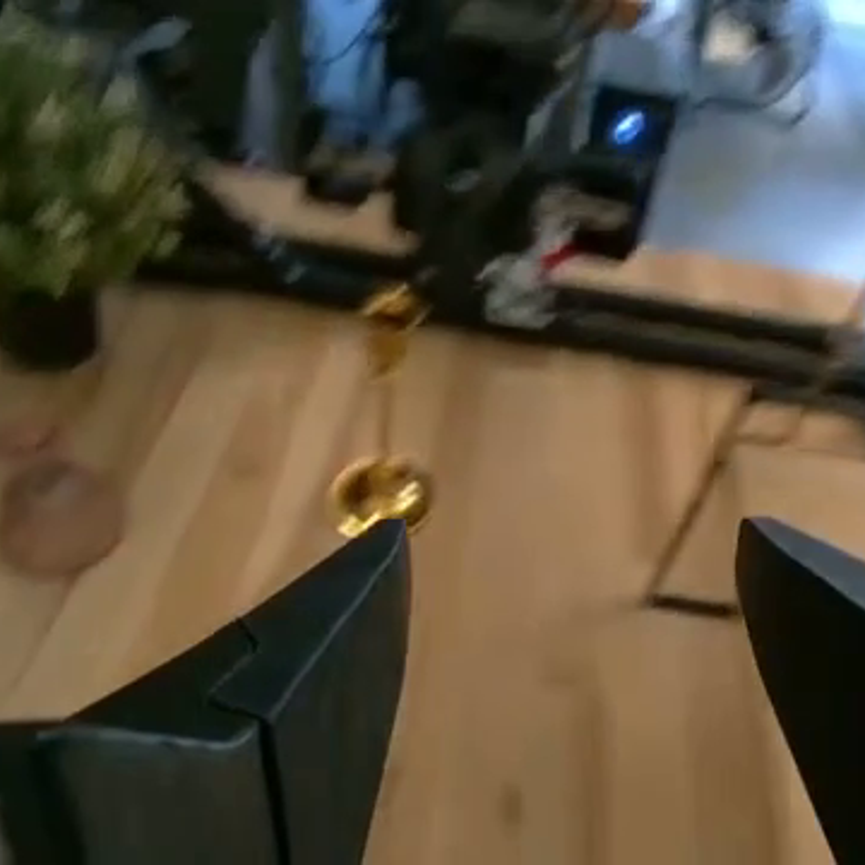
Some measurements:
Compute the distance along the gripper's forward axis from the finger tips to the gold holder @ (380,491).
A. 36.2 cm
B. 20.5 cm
A
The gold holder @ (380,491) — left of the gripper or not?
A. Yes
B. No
A
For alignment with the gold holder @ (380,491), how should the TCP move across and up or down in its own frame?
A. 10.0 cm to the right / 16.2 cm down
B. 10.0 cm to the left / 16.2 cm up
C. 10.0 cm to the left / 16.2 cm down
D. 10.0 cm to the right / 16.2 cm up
C
